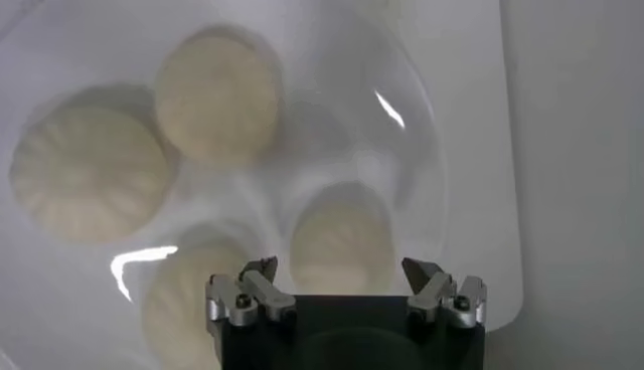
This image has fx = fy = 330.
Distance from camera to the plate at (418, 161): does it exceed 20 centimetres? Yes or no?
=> yes
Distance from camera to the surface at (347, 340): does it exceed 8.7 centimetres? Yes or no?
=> yes
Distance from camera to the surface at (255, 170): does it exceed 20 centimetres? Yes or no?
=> yes
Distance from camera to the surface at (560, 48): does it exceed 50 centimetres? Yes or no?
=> no
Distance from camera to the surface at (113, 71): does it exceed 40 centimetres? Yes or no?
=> no
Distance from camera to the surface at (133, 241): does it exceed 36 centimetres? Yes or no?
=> no
